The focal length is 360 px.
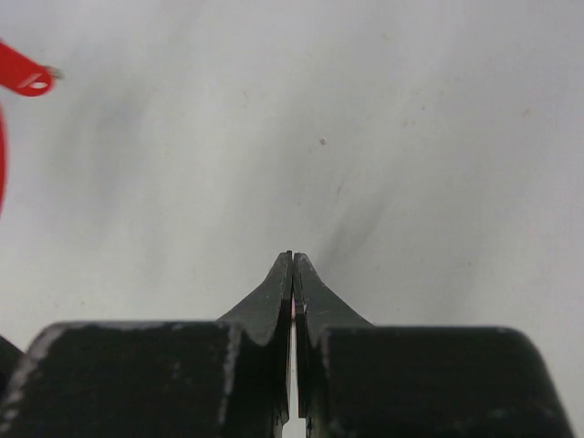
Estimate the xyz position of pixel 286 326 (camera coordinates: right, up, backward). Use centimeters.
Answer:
(-0.2, -2.4, -8.3)

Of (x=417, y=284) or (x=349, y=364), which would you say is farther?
(x=417, y=284)

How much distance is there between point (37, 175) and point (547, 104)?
0.39 m

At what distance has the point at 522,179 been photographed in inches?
9.17

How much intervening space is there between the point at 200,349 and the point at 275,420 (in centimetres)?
5.3

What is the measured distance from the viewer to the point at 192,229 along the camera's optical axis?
0.27 meters

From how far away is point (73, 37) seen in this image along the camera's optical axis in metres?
0.30

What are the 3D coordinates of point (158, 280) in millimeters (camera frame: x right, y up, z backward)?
(-103, -44, -266)

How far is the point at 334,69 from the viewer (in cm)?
26.3

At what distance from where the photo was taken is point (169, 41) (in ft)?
0.95

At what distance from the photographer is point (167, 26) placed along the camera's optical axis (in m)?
0.29

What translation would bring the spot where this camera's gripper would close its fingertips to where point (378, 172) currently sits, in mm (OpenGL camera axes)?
(58, 51, -100)

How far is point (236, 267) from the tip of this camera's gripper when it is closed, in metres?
0.12

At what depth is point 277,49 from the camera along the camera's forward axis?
273 mm

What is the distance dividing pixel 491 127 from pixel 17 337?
0.39m

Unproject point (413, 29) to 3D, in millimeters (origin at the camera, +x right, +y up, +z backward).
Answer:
(86, 140, -257)

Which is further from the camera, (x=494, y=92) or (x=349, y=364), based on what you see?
(x=494, y=92)

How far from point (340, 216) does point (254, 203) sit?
64mm

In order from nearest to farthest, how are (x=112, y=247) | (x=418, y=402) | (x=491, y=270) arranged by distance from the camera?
(x=418, y=402) < (x=491, y=270) < (x=112, y=247)

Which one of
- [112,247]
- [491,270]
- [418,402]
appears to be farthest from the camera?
[112,247]

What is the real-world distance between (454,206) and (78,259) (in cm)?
28.3

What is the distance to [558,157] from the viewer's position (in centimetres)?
23.1

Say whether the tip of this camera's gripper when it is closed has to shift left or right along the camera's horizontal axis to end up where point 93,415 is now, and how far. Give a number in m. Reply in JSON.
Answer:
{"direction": "left", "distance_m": 0.016}

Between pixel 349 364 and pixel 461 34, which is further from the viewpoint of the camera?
pixel 461 34

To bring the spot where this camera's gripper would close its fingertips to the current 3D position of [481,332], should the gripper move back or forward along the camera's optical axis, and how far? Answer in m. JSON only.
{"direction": "back", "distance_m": 0.115}

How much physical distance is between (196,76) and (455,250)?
0.23m

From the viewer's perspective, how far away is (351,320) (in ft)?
0.27
